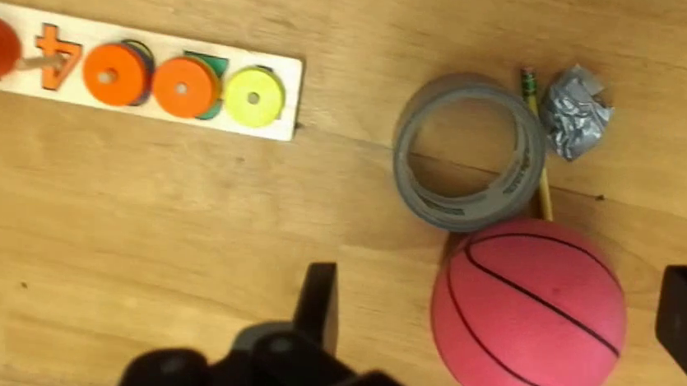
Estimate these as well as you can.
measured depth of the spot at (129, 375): 10.7cm
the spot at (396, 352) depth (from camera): 45.4cm
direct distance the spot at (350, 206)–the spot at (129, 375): 31.6cm
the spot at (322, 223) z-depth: 42.5cm
